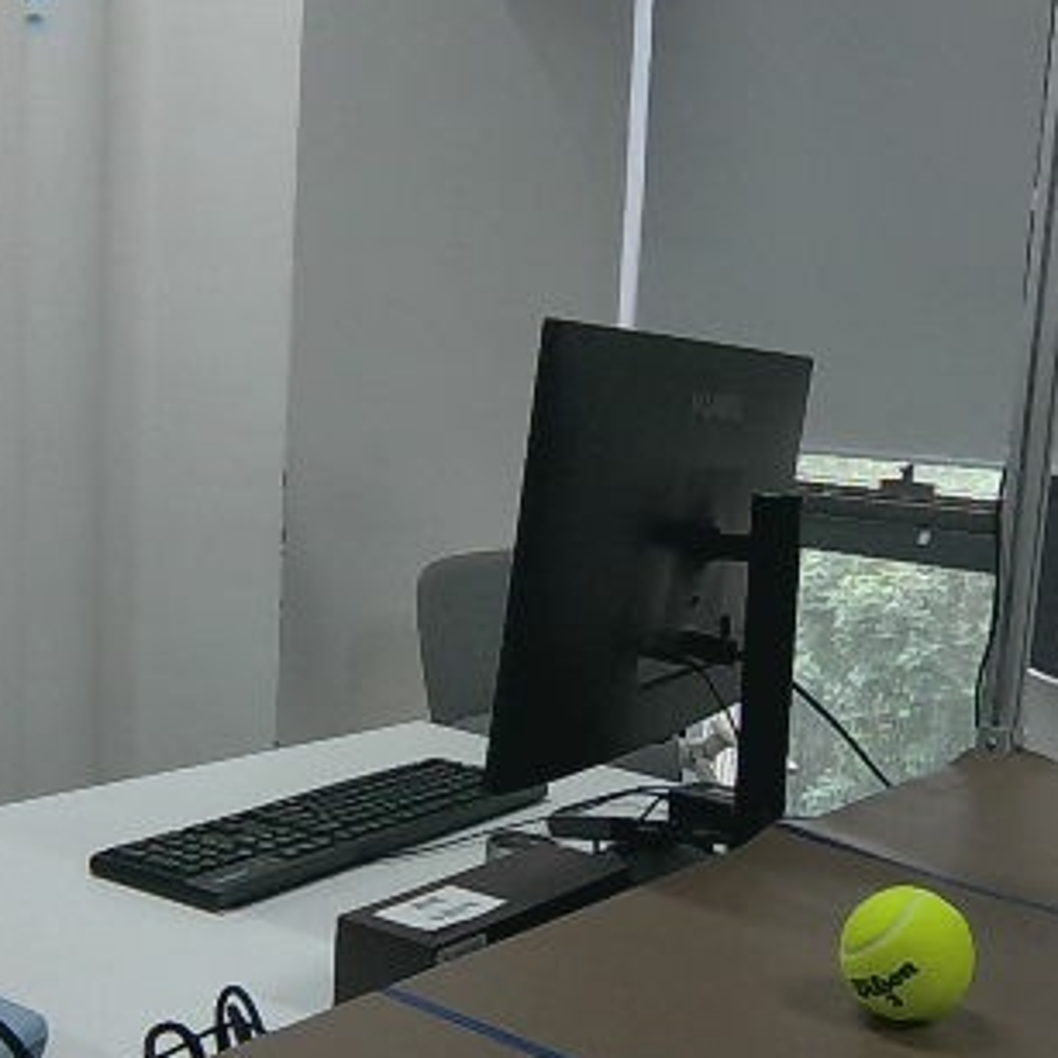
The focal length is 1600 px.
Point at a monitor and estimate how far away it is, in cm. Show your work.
Position in the image: (649, 591)
Edges: (638, 747), (686, 339)
Size in the image = √((686 - 638)² + (747 - 339)²) = 411 px
Real size ≈ 31.2 cm
Depth = focal length × real size / size in the image = 1600 × 31.2 / 411 = 121.5 cm
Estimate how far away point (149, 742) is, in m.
2.55
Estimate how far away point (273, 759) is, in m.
1.65
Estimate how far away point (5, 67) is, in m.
2.43
